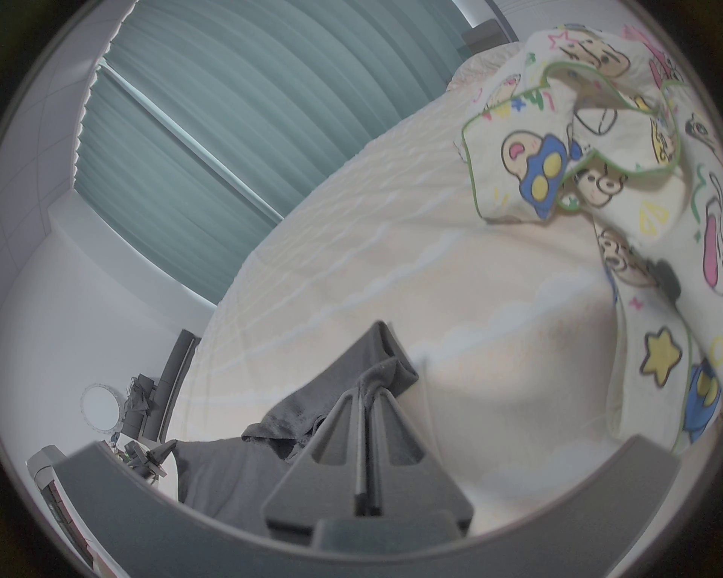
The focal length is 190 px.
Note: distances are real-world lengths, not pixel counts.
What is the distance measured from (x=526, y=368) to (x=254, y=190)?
5.358 ft

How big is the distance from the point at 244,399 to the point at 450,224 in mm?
329

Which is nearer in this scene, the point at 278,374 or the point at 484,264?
the point at 484,264

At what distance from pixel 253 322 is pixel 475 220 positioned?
40.6cm

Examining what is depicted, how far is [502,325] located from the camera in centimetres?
9.1

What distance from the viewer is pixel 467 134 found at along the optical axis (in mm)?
95

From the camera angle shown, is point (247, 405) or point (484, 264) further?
point (247, 405)

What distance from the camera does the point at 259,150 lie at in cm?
104.6

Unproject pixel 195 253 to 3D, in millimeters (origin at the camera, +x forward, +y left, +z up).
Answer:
(1519, 1606, 351)

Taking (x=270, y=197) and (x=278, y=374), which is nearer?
(x=278, y=374)

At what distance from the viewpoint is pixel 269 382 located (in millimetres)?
209

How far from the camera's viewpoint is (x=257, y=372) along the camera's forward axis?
243 mm

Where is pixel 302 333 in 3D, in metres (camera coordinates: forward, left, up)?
(0.219, 0.067, -0.051)

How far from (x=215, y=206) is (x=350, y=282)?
169.3 cm

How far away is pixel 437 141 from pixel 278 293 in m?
0.408

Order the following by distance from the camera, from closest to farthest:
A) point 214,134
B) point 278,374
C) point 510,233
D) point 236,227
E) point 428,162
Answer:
point 510,233 → point 278,374 → point 428,162 → point 214,134 → point 236,227

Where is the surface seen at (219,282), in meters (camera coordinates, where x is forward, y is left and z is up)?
(1.810, 1.520, 0.078)

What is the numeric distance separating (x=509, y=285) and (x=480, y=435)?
8.3 centimetres

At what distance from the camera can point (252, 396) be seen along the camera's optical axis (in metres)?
0.217

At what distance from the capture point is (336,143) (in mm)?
1064

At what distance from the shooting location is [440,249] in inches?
5.96

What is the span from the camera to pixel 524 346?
0.255 feet

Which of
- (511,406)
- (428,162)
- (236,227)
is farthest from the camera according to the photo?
(236,227)
